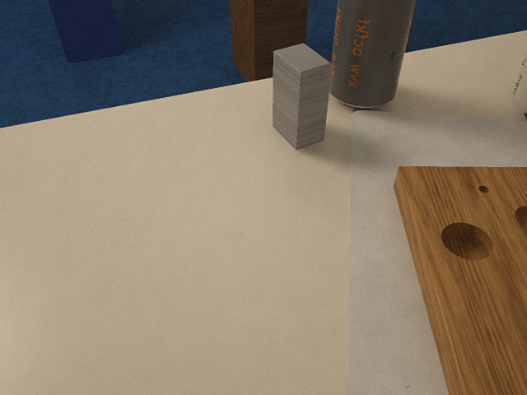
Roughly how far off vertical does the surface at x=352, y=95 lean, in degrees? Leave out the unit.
0

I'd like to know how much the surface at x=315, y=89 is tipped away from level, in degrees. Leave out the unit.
90

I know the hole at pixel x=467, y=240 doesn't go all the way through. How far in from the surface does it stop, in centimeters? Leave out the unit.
1.4

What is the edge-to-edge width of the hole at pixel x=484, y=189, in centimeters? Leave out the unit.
0.6

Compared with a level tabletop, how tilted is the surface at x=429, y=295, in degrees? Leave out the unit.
90

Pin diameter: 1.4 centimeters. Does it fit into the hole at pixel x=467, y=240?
yes

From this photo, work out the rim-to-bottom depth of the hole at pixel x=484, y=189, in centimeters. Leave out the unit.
0.4

